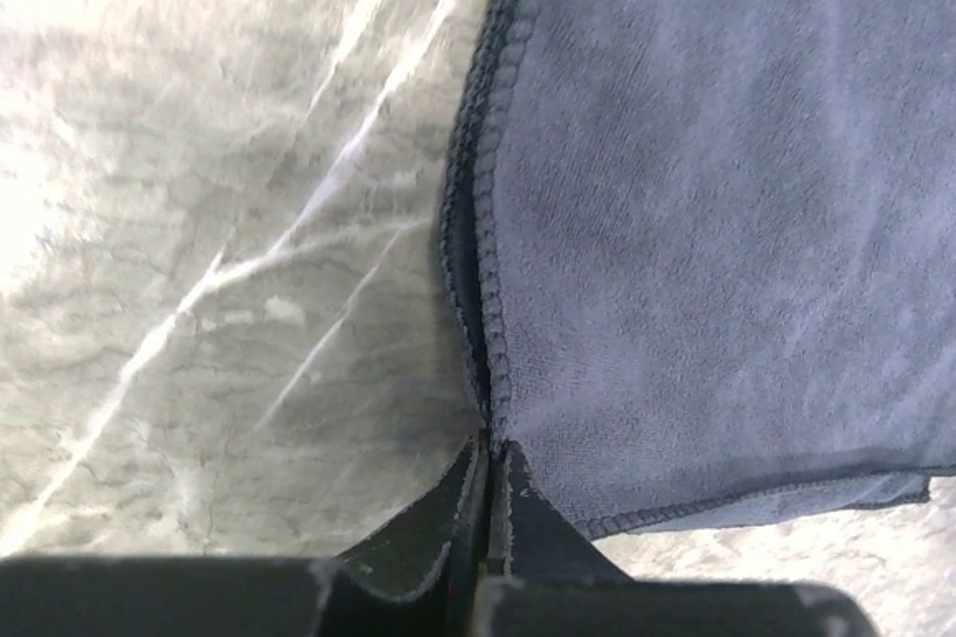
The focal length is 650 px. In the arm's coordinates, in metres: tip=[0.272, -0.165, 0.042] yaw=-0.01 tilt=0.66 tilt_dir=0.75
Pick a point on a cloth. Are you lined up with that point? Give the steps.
Cloth: pixel (750, 202)
Going straight down, the gripper lands at: (442, 395)
Error right in the image ≈ 0.093 m
Error up in the image ≈ 0.046 m
Image right, in the arm's axes = (cos(yaw), sin(yaw)) = (cos(-0.01), sin(-0.01)) = (1.000, -0.010)
Image up, in the arm's axes = (-sin(yaw), cos(yaw)) = (0.010, 1.000)
Move = error right · image right + error up · image up = 0.093 · (1.000, -0.010) + 0.046 · (0.010, 1.000) = (0.093, 0.045) m
Target = tip + move = (0.272, -0.165) + (0.093, 0.045) = (0.365, -0.120) m
Distance to move = √(0.093² + 0.045²) = 0.103 m
Lined up (within 0.02 m)? 0.103 ≥ 0.02, so no
